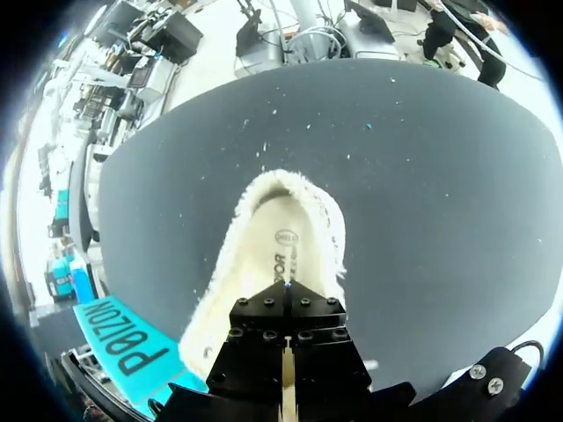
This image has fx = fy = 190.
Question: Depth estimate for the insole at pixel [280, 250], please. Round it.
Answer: Looks like 5in.

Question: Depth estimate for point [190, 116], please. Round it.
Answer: Looks like 7in.

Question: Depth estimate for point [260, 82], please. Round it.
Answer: Looks like 6in.

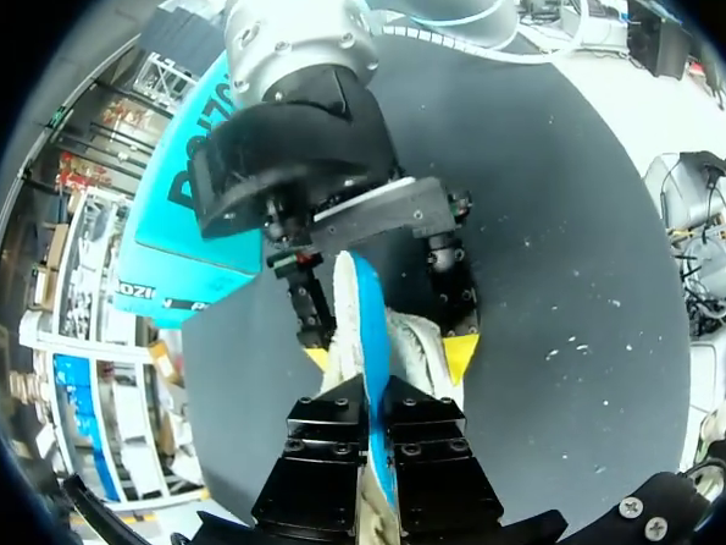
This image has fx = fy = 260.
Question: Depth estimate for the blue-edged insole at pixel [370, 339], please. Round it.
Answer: Looks like 4in.

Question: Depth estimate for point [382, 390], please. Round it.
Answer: Looks like 4in.

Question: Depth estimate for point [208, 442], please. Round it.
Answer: Looks like 12in.

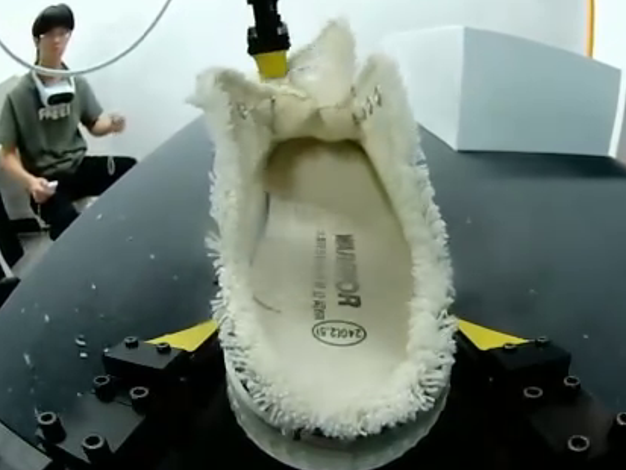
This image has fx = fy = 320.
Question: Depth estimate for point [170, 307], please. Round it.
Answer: Looks like 6in.

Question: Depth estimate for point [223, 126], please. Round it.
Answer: Looks like 4in.

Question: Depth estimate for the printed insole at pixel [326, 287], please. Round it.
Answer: Looks like 5in.

